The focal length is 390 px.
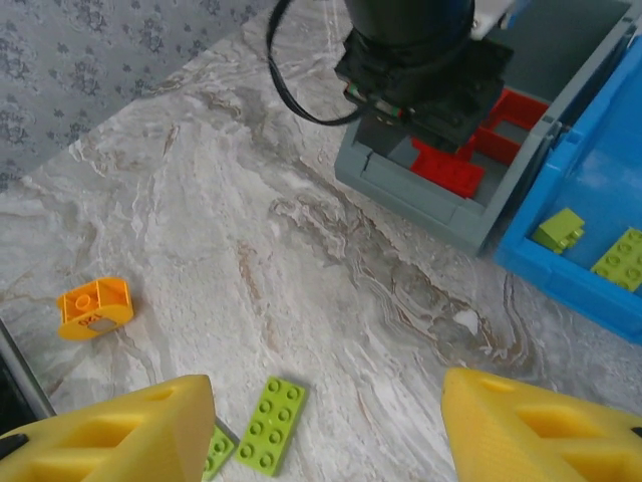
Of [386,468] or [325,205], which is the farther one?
[325,205]

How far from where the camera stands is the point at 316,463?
288mm

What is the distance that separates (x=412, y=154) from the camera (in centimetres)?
42.2

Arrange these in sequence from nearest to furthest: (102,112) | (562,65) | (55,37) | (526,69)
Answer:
(562,65)
(526,69)
(55,37)
(102,112)

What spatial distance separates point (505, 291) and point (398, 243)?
0.101m

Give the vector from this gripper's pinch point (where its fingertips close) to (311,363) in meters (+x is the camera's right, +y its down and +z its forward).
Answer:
(-0.010, 0.066, 0.233)

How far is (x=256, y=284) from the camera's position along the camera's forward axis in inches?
14.64

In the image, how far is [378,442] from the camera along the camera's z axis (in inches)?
11.40

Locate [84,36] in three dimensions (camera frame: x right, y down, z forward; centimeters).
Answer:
(-31.5, -27.1, 51.4)

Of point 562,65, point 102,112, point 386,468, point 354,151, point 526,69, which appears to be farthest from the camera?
point 102,112

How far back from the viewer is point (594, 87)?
314mm

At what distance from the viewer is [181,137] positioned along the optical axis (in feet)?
1.629

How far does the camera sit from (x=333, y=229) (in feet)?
1.285

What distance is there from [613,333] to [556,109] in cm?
17.9

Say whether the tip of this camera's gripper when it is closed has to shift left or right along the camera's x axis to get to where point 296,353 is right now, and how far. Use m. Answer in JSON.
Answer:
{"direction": "left", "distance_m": 0.023}

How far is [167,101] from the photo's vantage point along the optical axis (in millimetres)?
538

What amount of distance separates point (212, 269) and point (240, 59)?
13.45 inches

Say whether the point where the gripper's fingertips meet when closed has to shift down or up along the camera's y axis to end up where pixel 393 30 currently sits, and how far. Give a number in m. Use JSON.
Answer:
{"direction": "up", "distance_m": 0.128}

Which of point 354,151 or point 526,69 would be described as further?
point 526,69

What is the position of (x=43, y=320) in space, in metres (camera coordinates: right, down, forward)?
(-0.277, 0.079, 0.385)

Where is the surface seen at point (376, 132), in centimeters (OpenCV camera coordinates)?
(5.2, -10.6, 37.8)

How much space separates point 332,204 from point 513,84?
0.256 m

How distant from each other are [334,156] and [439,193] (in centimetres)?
15.5

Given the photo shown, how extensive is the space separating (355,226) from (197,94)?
0.314 m

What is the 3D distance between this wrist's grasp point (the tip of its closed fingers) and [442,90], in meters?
0.191

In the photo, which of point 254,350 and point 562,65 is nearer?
point 254,350

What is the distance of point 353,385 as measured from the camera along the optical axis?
31.3 centimetres
